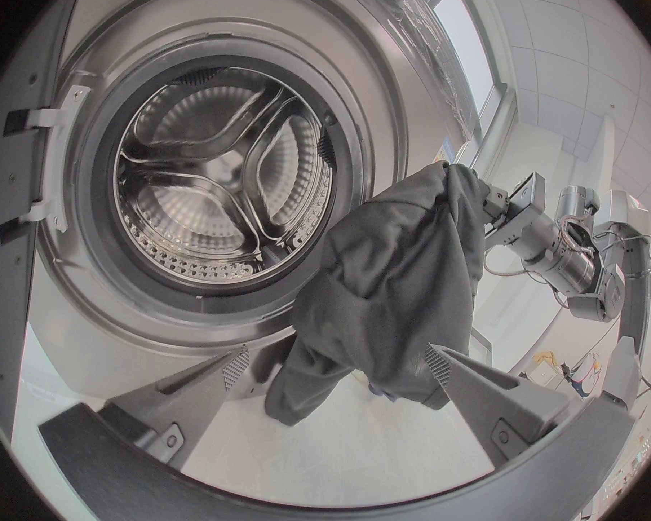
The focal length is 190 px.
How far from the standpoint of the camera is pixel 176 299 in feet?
0.678

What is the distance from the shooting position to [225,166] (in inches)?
14.51

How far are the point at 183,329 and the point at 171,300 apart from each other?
46 mm

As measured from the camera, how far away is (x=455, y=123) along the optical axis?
0.228 meters

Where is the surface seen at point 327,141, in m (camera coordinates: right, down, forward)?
(0.002, -0.157, 0.222)

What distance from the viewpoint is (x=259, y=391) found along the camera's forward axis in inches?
16.05

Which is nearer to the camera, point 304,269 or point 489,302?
point 304,269

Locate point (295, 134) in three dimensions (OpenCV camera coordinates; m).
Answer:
(-0.080, -0.320, 0.416)

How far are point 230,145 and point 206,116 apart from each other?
0.287 feet

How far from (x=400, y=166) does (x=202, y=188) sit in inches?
16.50

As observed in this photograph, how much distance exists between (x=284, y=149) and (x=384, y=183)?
311 millimetres

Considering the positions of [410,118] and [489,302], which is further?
[489,302]

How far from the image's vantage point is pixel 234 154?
0.362m

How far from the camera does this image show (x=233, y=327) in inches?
9.96

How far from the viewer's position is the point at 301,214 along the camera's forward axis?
545 mm

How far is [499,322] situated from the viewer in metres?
1.704

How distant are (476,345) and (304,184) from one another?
101.15 inches

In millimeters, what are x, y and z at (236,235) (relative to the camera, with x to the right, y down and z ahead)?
(-242, -67, 479)

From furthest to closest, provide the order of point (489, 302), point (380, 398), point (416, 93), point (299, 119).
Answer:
point (489, 302)
point (380, 398)
point (299, 119)
point (416, 93)

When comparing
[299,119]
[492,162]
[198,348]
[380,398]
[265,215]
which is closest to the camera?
[198,348]

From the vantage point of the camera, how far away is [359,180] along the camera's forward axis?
0.723 feet

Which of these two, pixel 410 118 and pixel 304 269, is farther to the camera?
pixel 304 269

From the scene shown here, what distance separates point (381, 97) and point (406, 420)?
3.017 feet
